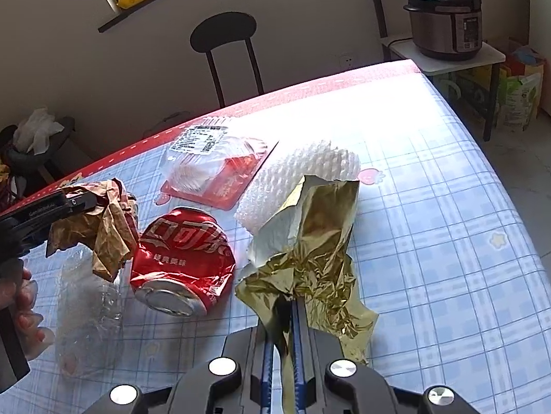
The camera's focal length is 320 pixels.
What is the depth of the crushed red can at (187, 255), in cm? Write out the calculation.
Physical size ≈ 10.4 cm
Opposite edges: (168, 314), (202, 210)
Size in pixels = √((202 − 168)² + (314 − 210)²) = 109 px
Distance from the camera = focal length × physical size / size in pixels = 320 × 10.4 / 109 = 30.5 cm
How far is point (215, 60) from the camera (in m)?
1.153
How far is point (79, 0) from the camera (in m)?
0.814
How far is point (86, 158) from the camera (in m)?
1.231
